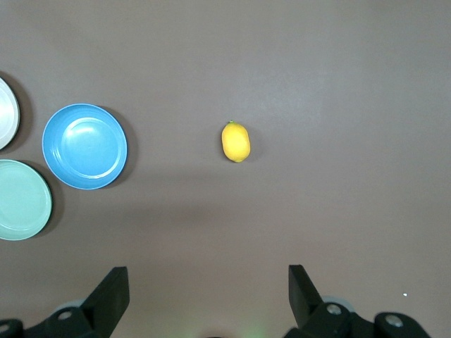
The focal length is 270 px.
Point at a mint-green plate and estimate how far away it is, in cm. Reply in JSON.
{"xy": [25, 197], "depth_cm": 65.7}
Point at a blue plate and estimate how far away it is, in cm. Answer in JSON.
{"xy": [83, 139], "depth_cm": 63.5}
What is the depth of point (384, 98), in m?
0.609
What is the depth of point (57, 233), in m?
0.678
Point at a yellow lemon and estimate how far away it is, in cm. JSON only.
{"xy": [235, 137], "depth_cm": 57.0}
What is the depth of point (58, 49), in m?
0.616
